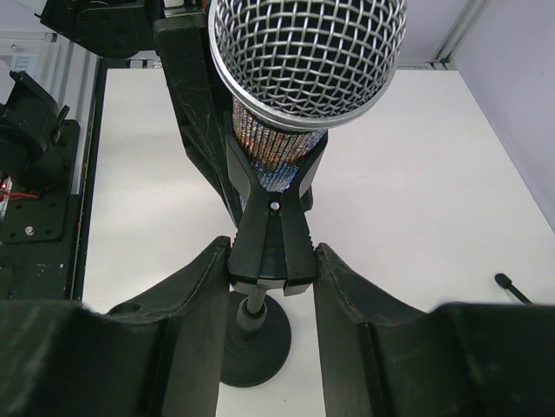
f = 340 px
Please report the distance between the lens and the point at (306,360). Measure in inches.
=> Roughly 15.7 in
Which is nearer in depth, the point at (139,298) or the point at (81,285)?
=> The point at (139,298)
Compute the norm of the vector from the point at (43,95) to the point at (139,298). Measure in inches.
=> Roughly 16.1 in
How far away does the point at (43,95) sit from the point where this was shot? Measure in inches.
=> Roughly 15.2 in
What's the range from the camera to the point at (491,81)? Measure in inches.
=> Roughly 26.0 in
camera to the point at (362,133) distance pls
Measure in inches.
=> Roughly 23.2 in
